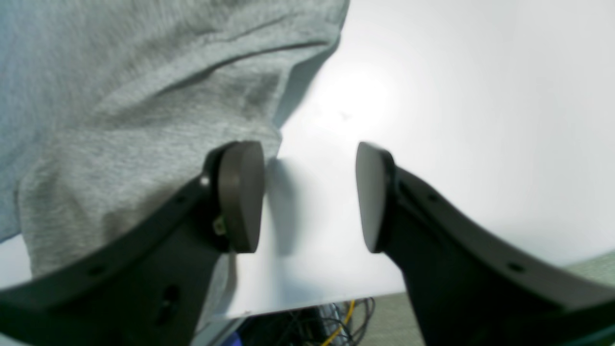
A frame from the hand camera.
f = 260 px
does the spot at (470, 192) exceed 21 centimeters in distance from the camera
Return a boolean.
false
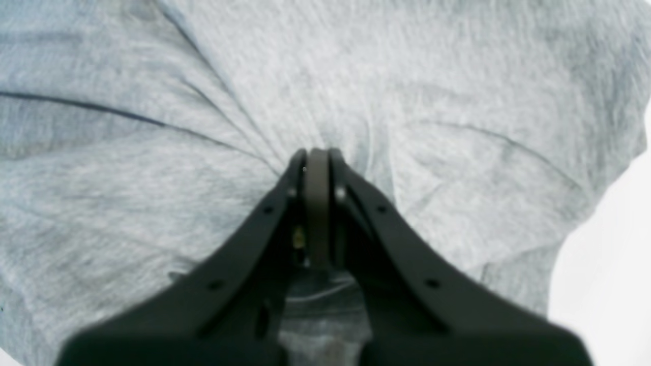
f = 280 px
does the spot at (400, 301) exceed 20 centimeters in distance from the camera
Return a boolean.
false
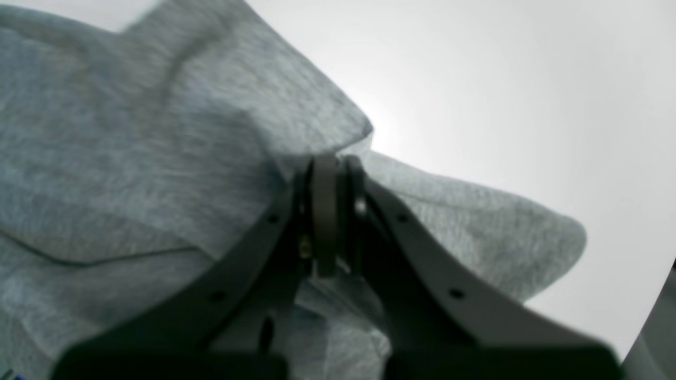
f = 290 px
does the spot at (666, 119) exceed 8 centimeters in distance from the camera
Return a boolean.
true
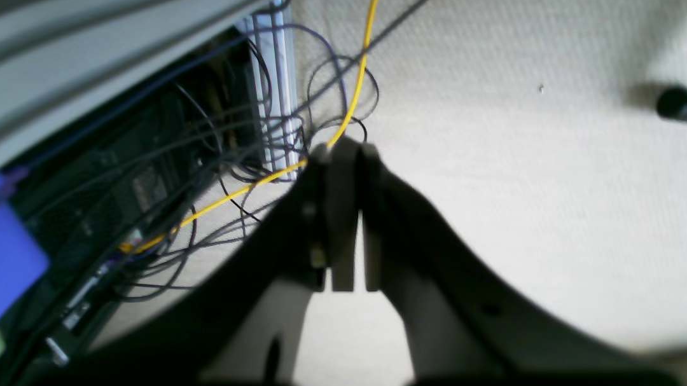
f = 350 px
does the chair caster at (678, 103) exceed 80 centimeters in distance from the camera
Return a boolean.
false
